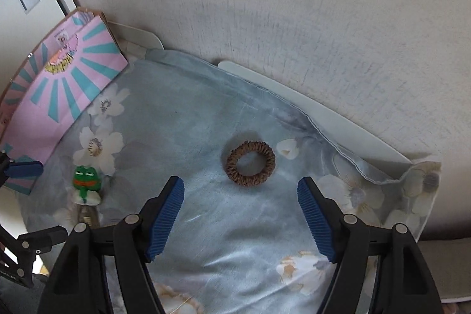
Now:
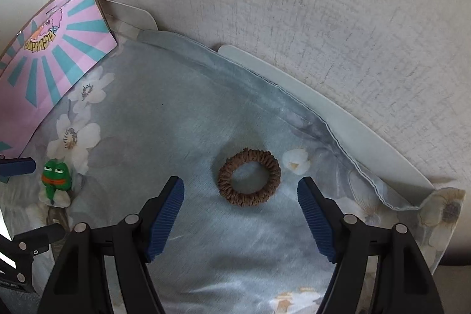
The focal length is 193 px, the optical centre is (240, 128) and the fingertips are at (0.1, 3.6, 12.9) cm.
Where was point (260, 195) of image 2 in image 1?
[260, 176]
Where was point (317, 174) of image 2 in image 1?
[305, 157]
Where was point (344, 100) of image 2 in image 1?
[321, 96]
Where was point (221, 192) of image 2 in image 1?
[229, 176]
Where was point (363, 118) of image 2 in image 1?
[338, 109]
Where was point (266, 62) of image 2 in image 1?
[256, 72]
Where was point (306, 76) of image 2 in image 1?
[289, 80]
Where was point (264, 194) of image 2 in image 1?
[263, 174]
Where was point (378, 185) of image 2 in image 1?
[359, 163]
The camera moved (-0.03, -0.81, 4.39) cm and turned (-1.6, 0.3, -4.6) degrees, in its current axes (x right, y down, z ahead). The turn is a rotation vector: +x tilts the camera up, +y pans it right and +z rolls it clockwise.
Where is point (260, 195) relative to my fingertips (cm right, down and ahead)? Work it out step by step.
Match in image 1: (260, 176)
Lens distortion: too large to triangulate
Depth ≈ 13.5 cm
Right of the camera ≈ 1.5 cm
Down from the camera ≈ 4.9 cm
From the fingertips = (right, down, depth) - fingertips = (1.5, 4.9, 13.5) - (0.1, 3.6, 12.9) = (1.4, 1.3, 0.6) cm
Between the fingers? maybe
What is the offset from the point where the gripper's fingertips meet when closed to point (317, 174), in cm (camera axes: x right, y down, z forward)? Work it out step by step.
Match in image 1: (305, 157)
Lens distortion: too large to triangulate
Depth ≈ 15.0 cm
Right of the camera ≈ 6.5 cm
Down from the camera ≈ 3.8 cm
From the fingertips = (right, down, depth) - fingertips = (6.5, 3.8, 15.0) - (0.1, 3.6, 12.9) = (6.4, 0.2, 2.1) cm
Between the fingers? no
